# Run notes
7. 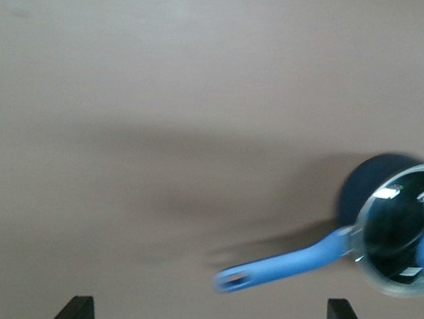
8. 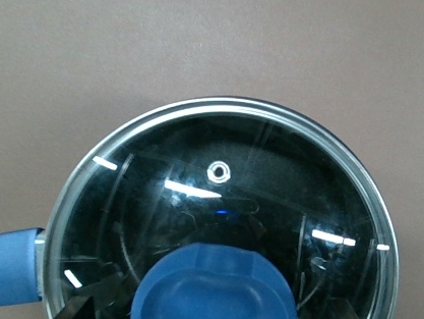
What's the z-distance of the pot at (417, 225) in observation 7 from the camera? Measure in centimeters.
~45.0 cm.
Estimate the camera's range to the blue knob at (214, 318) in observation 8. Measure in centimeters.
~14.2 cm.
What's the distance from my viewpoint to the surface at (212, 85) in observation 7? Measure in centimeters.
~49.1 cm.
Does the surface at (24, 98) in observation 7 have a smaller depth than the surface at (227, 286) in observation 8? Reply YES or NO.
NO.
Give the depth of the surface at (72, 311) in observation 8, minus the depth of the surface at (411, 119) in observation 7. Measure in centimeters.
-38.3 cm.
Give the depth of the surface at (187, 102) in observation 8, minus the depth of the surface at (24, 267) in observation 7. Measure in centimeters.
-34.3 cm.
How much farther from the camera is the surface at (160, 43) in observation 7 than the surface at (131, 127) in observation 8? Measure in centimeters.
28.8 cm.
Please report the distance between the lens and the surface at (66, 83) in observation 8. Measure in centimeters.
~27.7 cm.
